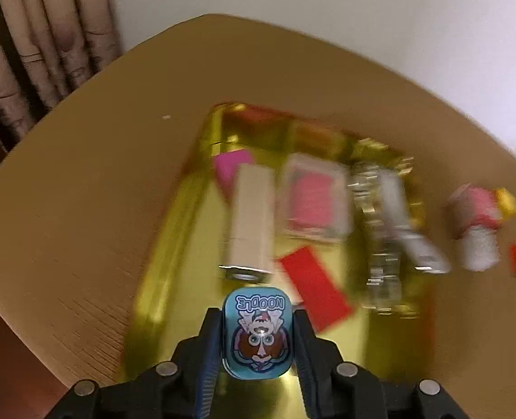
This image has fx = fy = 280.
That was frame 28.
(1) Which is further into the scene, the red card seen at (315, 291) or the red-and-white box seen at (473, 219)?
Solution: The red-and-white box
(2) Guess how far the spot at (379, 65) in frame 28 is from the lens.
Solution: 42.4 cm
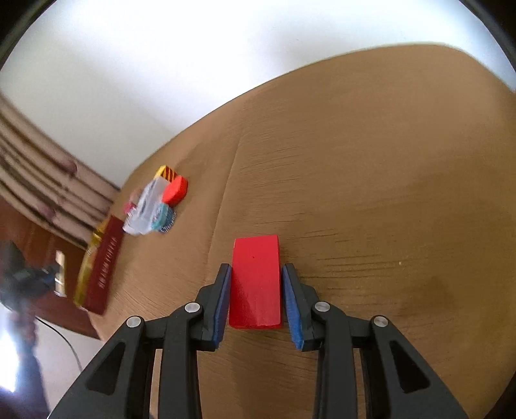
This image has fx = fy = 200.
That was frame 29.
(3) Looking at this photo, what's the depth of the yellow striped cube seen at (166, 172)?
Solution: 32.3 cm
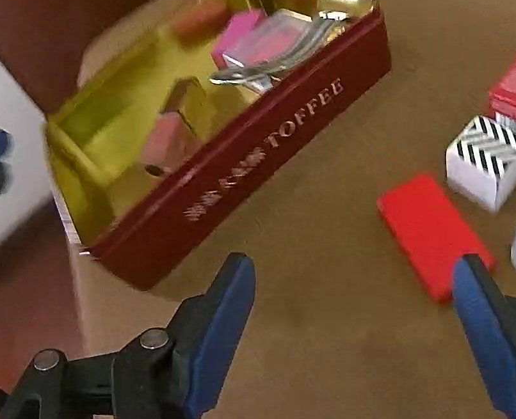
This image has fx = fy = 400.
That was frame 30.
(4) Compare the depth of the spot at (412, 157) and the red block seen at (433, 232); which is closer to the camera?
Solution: The red block seen at (433, 232)
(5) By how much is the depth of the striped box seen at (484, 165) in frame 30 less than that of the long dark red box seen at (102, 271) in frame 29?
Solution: 18.1 cm
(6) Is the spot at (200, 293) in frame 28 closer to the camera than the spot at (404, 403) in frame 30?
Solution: No
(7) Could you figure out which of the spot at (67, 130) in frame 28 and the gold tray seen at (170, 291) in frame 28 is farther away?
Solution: The spot at (67, 130) in frame 28
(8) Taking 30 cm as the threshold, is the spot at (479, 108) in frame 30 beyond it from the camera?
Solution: No
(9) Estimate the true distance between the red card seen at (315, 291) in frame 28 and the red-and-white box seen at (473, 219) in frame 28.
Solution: 20.3 cm
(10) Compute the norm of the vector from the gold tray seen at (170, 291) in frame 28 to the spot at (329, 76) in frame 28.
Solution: 36.8 cm
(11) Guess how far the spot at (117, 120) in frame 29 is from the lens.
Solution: 51.0 cm
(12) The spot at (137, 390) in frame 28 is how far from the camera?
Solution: 6.1 cm
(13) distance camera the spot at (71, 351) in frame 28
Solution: 16.7 cm
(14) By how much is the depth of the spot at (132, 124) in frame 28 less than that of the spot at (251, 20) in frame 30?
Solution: 4.4 cm
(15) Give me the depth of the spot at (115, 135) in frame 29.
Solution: 57.4 cm
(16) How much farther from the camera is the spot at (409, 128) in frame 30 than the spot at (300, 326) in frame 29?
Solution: 17.0 cm
